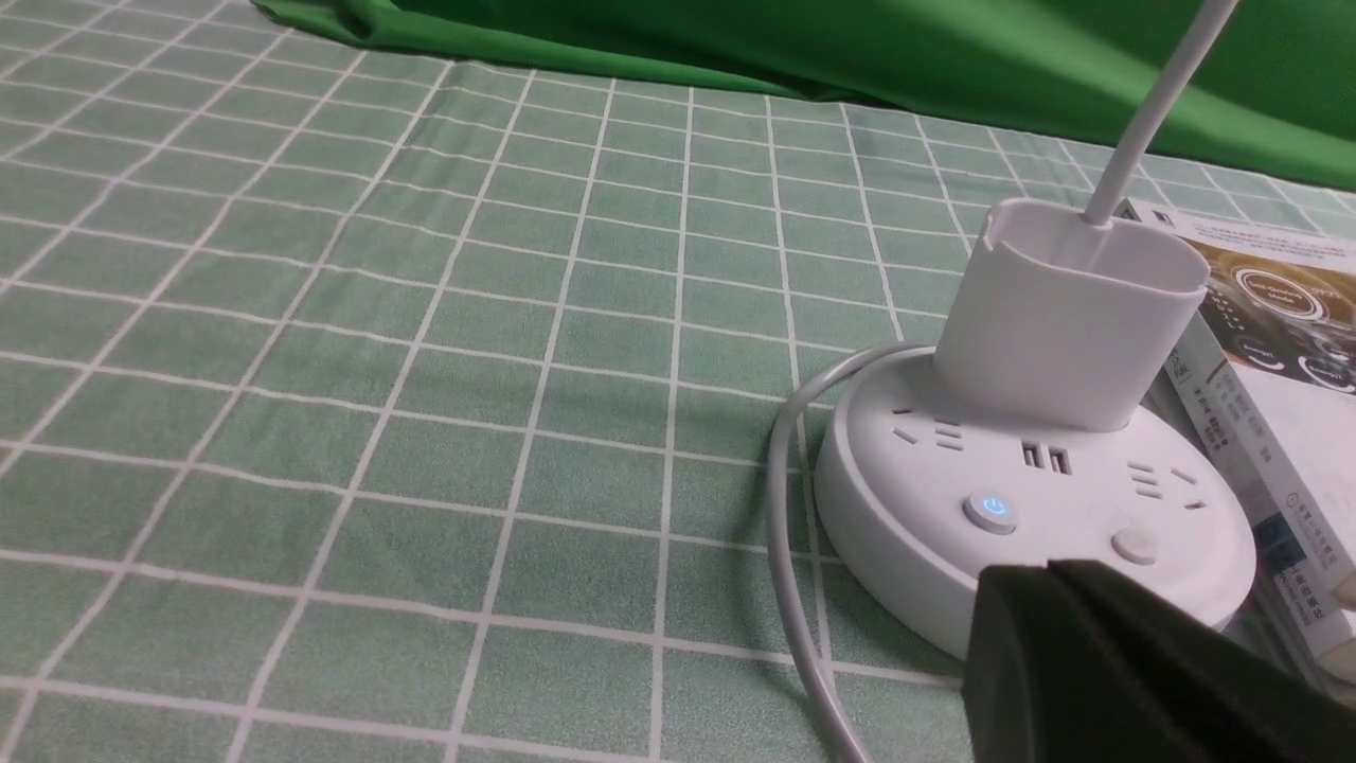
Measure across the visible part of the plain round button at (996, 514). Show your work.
Real size ≈ 1.5 cm
Endpoints: (966, 499), (1016, 524)
Size in pixels = √((1016 - 966)² + (524 - 499)²) = 56 px
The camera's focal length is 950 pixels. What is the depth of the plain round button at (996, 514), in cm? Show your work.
Depth = focal length × real size / size in pixels = 950 × 1.5 / 56 = 25.4 cm
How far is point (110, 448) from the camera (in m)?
0.295
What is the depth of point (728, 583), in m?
0.288
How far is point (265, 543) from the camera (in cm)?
27.5
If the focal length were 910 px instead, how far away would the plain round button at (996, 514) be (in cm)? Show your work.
Depth = focal length × real size / size in pixels = 910 × 1.5 / 56 = 24.4 cm
